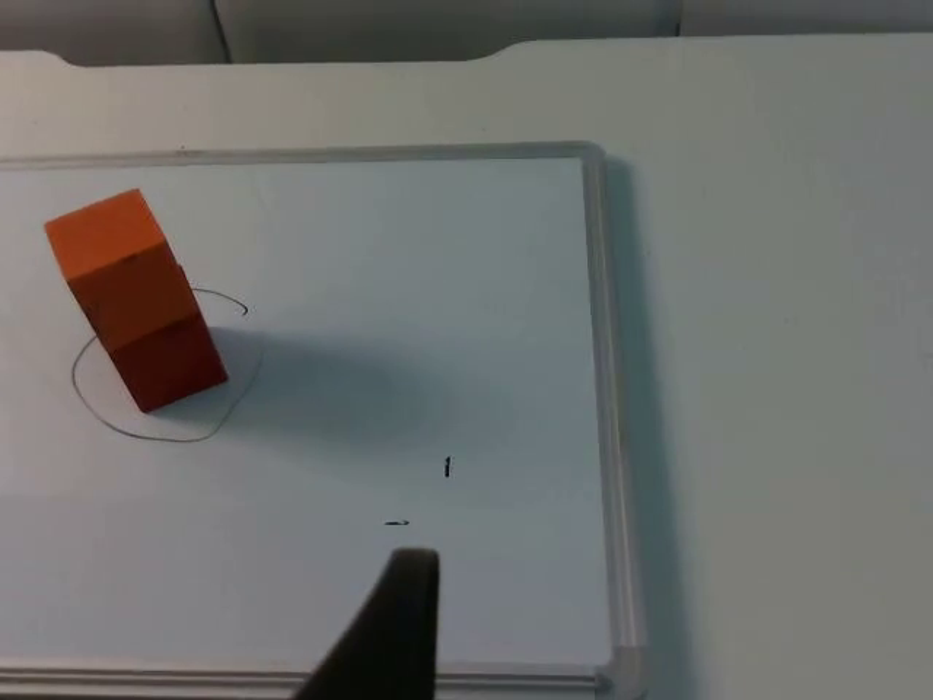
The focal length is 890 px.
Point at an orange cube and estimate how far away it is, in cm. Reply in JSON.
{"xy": [127, 283], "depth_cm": 42.4}
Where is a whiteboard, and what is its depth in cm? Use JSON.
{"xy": [416, 331], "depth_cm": 51.5}
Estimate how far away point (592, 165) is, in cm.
60.7
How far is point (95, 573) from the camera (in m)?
0.427
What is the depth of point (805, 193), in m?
0.582
